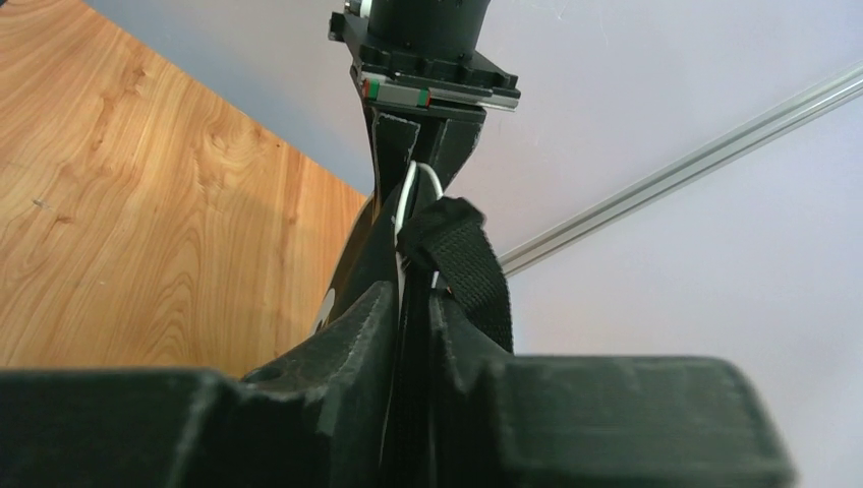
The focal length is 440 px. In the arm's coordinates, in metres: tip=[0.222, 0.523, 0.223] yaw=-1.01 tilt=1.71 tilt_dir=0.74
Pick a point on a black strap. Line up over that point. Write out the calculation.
Black strap: pixel (474, 273)
Spot straight below the gripper: (118, 471)
Offset right in the picture ~ -0.002 m
Offset up in the picture ~ -0.011 m (as if seen from straight overhead; perspective puts the point's pixel above the landing spot)
Picture right, in the arm's axes = (cos(yaw), sin(yaw)) = (cos(-1.01), sin(-1.01)) = (0.532, -0.847)
Picture up, in the arm's axes = (-sin(yaw), cos(yaw)) = (0.847, 0.532)
Move = offset right * picture right + offset up * picture up = -0.002 * (0.532, -0.847) + (-0.011) * (0.847, 0.532) = (-0.010, -0.004) m
New position = tip + move = (0.222, 0.523) + (-0.010, -0.004) = (0.212, 0.519) m
Distance to move = sqrt((-0.010)**2 + (-0.004)**2) = 0.011 m
Already lined up (within 0.02 m)? 0.011 < 0.02, so yes
